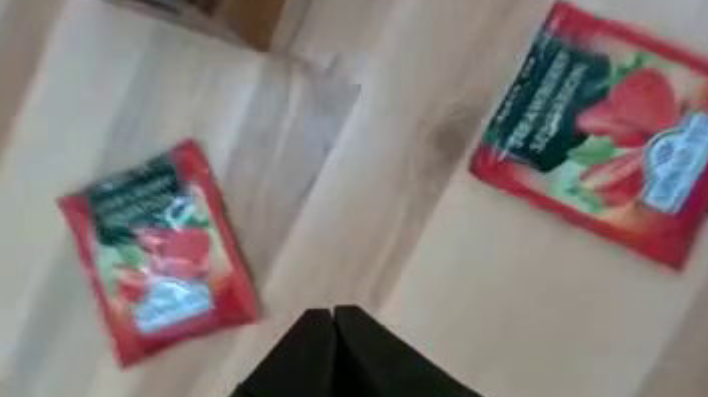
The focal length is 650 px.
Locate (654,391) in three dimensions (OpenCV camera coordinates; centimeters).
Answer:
(9.9, 6.4, 22.4)

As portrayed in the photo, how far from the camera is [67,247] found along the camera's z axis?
26.3 cm

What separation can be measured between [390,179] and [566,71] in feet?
0.225

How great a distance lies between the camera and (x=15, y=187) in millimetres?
268

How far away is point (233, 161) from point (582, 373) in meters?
0.146

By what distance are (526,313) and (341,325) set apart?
0.488 ft

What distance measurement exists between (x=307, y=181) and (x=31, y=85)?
13.0 centimetres

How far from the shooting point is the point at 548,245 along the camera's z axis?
0.230m

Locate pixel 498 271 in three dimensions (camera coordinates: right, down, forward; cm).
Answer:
(4.9, 2.6, 23.3)

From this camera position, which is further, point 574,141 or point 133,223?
point 133,223

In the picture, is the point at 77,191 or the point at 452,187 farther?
the point at 77,191

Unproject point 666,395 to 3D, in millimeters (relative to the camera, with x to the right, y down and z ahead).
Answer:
(102, 65, 224)

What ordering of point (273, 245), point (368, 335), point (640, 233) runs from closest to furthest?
point (368, 335) → point (640, 233) → point (273, 245)

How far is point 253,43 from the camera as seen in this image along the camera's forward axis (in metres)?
0.237

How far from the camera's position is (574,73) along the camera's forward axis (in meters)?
0.227

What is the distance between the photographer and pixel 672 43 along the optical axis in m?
0.224

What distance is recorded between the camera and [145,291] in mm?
250

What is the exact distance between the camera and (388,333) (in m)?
0.094

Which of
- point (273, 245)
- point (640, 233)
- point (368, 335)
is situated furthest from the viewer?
point (273, 245)

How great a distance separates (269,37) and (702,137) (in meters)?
0.149

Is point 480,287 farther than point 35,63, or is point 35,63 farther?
point 35,63

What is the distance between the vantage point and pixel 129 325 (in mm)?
252

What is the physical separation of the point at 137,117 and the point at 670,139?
0.630 feet
